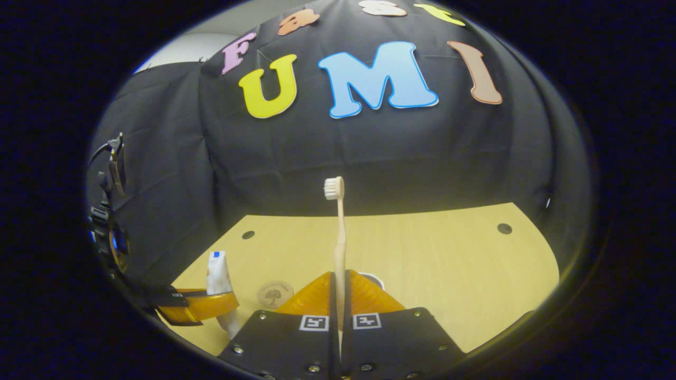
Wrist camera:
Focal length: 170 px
farther from lens, the spot at pixel 471,214 or the spot at pixel 331,190 ... The spot at pixel 471,214
distance between the spot at pixel 328,191 and the spot at pixel 386,264 ... 0.29 metres
the spot at pixel 384,231 camera depth ... 0.46 metres
camera-to-spot at pixel 386,264 distance ... 0.35 metres
more distant: the spot at pixel 476,183 or the spot at pixel 296,302 ... The spot at pixel 476,183
